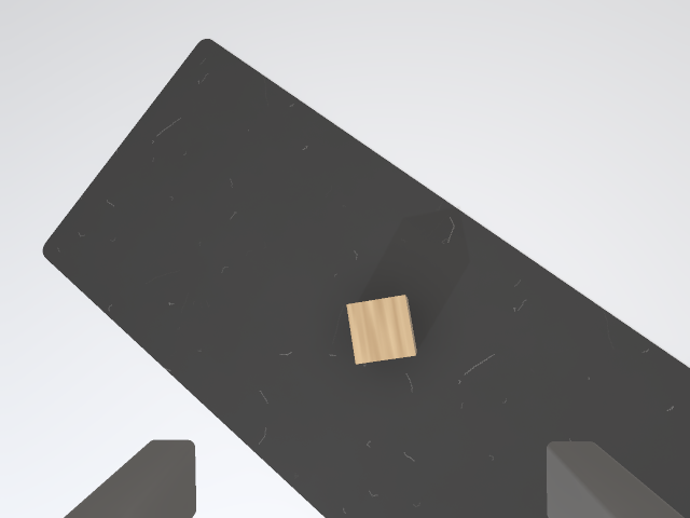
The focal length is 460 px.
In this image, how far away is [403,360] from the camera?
1.157ft

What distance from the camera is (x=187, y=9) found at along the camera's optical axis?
42.8cm

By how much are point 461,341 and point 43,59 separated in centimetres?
46.6

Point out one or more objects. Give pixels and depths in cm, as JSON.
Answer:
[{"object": "block", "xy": [382, 329], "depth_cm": 31.8}]

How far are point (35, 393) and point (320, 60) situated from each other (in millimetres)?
378

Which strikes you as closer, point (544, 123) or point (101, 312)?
point (544, 123)

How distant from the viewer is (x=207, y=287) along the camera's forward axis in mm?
388

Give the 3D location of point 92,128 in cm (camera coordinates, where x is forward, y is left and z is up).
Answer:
(42.8, 23.3, 12.0)

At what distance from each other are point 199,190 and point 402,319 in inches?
8.28

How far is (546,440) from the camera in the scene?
0.329m

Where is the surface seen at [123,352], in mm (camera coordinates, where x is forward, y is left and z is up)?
(393, 187, -79)

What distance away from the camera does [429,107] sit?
0.376 meters

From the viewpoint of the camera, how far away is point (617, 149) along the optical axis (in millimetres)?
347

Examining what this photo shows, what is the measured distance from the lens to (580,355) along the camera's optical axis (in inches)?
13.07

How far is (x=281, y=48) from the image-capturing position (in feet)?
1.331

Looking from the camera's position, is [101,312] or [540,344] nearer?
[540,344]

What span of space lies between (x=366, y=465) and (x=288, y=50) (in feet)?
1.138

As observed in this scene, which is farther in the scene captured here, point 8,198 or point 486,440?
point 8,198
